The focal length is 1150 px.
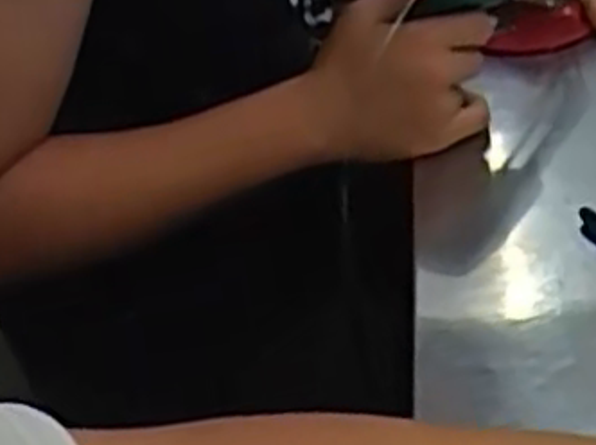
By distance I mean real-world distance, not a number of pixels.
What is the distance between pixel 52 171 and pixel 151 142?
6.5 cm

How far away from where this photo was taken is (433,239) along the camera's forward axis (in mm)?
756

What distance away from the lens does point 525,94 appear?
0.829 m

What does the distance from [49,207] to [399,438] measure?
45.0 cm

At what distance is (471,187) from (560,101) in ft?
0.374

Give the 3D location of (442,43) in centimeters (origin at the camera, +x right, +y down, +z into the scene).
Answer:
(9.6, -11.8, 75.7)

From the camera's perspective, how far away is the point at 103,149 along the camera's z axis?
0.747m

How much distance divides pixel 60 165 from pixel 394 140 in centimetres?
21.8

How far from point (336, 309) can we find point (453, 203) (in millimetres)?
114

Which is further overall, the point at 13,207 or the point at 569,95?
the point at 569,95

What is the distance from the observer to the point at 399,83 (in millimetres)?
754

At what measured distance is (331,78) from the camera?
750 millimetres

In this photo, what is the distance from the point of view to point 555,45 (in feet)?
2.909

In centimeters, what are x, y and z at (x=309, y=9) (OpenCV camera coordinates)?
(0.9, -17.0, 91.7)

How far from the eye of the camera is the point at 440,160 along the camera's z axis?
30.16 inches

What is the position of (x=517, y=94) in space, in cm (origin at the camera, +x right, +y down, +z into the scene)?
(15.9, -9.3, 82.8)

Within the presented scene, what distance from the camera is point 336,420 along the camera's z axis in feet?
1.215

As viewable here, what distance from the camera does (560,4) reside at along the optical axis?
890mm
